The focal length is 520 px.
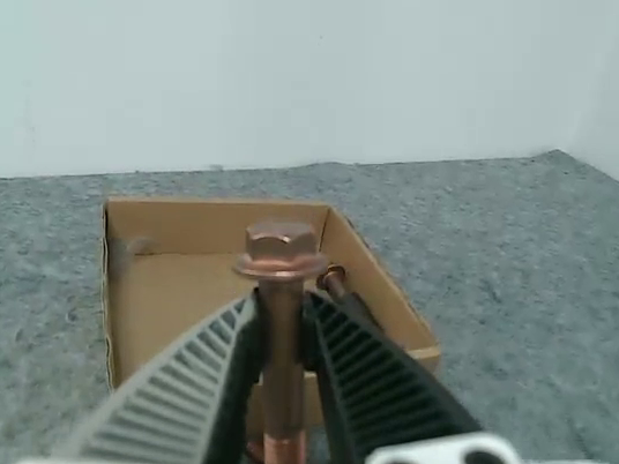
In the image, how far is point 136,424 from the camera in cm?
8.6

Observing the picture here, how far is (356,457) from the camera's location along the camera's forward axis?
0.267 ft

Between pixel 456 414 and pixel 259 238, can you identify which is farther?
pixel 259 238

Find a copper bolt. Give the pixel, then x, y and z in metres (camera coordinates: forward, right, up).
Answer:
[278,346], at (0.126, -0.007, -0.027)

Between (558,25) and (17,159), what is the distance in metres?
0.727

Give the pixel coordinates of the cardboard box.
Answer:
(179, 282)

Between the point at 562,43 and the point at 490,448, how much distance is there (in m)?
0.839

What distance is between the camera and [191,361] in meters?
0.102

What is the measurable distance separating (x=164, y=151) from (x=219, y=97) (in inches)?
3.55

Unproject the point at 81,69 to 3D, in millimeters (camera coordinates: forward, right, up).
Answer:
(523, -227, 162)

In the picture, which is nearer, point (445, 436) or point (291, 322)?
point (445, 436)

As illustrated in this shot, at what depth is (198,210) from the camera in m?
0.453

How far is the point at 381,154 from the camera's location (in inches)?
29.33

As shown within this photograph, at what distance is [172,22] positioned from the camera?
1.737 ft

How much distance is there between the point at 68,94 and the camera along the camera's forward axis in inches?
20.97

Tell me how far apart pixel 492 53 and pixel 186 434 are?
2.465 feet

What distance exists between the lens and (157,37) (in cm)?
53.3

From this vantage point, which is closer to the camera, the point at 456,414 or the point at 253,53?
the point at 456,414

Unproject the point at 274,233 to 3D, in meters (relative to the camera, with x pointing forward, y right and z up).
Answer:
(0.124, -0.008, 0.000)
